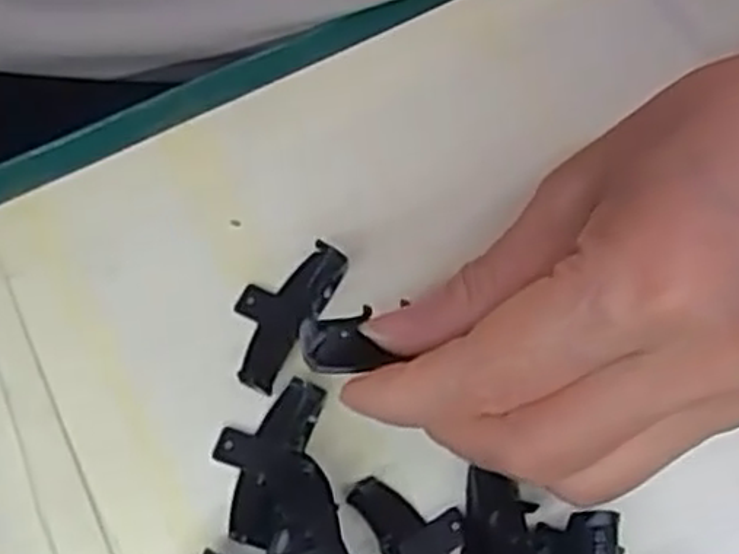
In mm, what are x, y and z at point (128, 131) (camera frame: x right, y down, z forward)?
(-70, -42, 291)

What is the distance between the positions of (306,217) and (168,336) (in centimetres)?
4.9

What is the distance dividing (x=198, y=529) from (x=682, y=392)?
0.127 m

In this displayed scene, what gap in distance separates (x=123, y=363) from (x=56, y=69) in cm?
11.6

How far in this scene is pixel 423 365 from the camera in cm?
20.7

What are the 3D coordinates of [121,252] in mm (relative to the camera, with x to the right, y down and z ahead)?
(-68, -7, 277)

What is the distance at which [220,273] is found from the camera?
27.2 centimetres

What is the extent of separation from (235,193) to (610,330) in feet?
0.438

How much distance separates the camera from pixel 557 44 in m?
0.293

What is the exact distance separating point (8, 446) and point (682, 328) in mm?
173

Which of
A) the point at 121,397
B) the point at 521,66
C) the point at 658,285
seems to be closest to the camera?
the point at 658,285

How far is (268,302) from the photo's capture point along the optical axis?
0.872 feet

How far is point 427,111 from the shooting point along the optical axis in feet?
0.929

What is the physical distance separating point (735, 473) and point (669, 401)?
75mm

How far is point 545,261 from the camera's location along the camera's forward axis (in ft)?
0.687

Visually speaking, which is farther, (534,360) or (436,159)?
(436,159)

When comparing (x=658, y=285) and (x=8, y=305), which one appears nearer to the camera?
(x=658, y=285)

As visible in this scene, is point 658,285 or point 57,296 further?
point 57,296

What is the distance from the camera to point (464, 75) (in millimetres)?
288

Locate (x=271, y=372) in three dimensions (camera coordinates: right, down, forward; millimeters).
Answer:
(-25, 25, 259)

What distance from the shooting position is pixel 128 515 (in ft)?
0.825

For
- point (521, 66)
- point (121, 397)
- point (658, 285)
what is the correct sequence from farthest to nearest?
1. point (521, 66)
2. point (121, 397)
3. point (658, 285)

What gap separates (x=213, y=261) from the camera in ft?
0.898
